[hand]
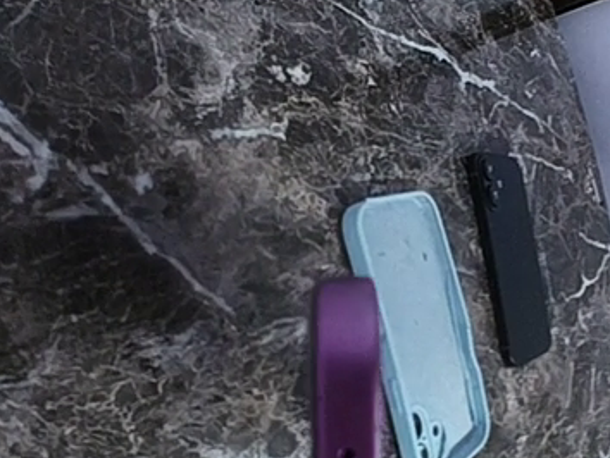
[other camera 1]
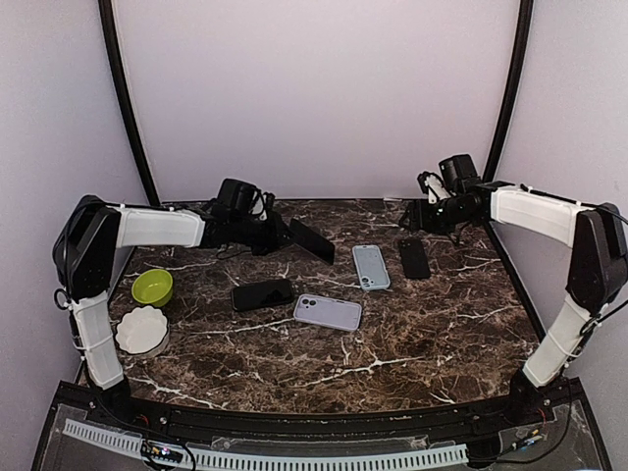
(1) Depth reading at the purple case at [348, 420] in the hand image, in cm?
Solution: Depth: 6.0 centimeters.
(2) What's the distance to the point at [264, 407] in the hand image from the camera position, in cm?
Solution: Somewhere near 23.1 centimeters.
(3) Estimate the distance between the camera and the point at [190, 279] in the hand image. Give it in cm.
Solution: Roughly 22.1 centimeters from the viewpoint.
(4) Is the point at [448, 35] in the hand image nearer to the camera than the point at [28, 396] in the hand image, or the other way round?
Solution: I'd say the point at [28, 396] in the hand image.
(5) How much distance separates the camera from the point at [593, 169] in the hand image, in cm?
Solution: Its depth is about 58.3 centimeters.
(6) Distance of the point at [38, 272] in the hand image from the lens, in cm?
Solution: Approximately 18.1 centimeters.
